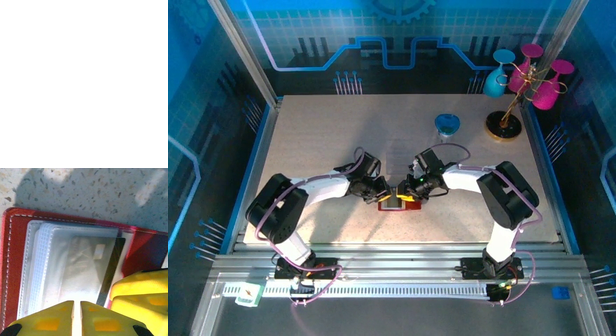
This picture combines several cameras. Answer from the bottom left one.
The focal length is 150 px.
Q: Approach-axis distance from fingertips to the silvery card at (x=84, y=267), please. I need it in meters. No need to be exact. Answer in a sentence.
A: The forward distance from the fingertips along the approach axis to the silvery card at (x=84, y=267) is 0.02 m.
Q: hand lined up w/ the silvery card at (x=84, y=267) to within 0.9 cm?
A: No
